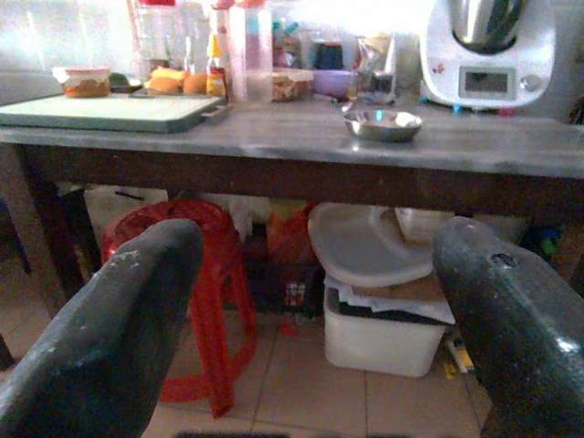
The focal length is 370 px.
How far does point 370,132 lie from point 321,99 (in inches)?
15.24

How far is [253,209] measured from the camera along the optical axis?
113.9cm

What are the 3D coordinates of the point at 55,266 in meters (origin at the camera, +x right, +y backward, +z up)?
(-0.471, -0.730, -0.096)

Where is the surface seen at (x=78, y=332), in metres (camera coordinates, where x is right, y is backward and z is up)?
(-0.034, -0.058, -0.018)

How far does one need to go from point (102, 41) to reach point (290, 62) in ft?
1.810

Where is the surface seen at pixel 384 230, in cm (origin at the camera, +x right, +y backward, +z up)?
(26.4, -110.0, -3.6)

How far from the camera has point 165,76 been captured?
2.894ft

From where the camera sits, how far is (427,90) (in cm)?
84.9

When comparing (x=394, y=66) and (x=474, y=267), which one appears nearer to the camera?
(x=474, y=267)

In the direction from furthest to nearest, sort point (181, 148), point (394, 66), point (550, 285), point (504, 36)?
point (394, 66)
point (504, 36)
point (181, 148)
point (550, 285)

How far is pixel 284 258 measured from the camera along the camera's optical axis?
112.6cm

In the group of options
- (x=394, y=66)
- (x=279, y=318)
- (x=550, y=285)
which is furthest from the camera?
(x=279, y=318)

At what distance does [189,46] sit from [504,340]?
0.955 meters

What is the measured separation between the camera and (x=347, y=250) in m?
1.017

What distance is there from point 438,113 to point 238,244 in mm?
532

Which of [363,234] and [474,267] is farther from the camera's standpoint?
[363,234]

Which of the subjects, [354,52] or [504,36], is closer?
[504,36]

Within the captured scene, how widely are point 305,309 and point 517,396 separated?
113.6cm

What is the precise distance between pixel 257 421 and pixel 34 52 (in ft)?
4.007

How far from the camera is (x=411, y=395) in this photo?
952 millimetres

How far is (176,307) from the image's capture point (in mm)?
83

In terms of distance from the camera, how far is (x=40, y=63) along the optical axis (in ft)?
3.692

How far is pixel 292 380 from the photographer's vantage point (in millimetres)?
997
